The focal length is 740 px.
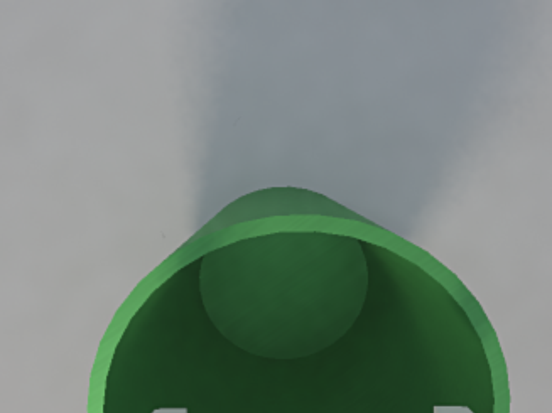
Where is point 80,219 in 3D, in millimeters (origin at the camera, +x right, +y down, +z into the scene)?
(-58, 4, 216)

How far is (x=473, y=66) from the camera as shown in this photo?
8.24 inches

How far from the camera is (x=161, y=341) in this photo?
0.576 feet

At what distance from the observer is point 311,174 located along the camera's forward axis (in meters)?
0.215

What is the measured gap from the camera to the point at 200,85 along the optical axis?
0.209 m

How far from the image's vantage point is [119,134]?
21.1 centimetres

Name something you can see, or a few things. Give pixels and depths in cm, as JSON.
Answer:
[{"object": "cup", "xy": [299, 391], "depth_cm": 20.7}]

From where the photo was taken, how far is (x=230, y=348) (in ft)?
0.716

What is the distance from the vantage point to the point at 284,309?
219mm

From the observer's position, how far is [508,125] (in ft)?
0.700
